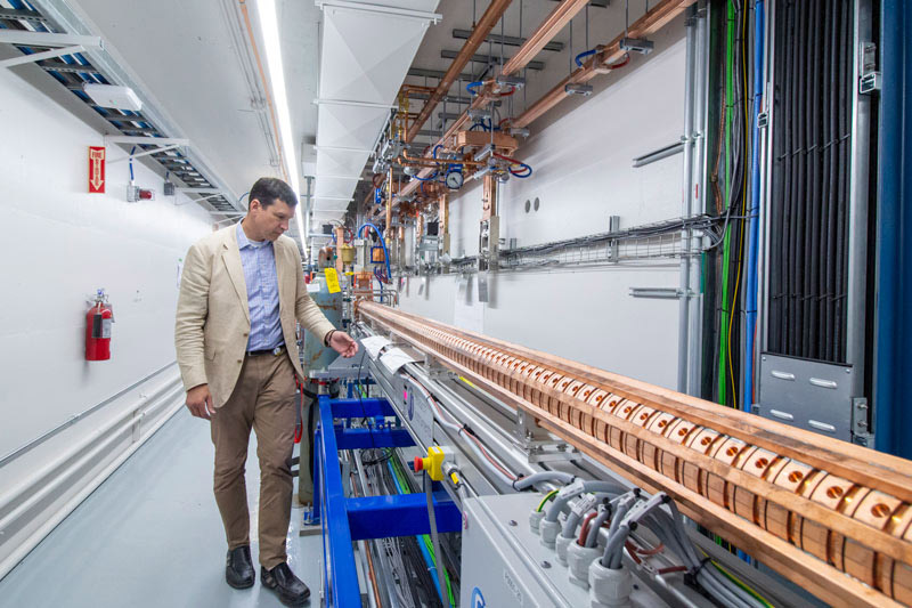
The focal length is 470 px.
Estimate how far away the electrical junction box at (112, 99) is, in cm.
240.2
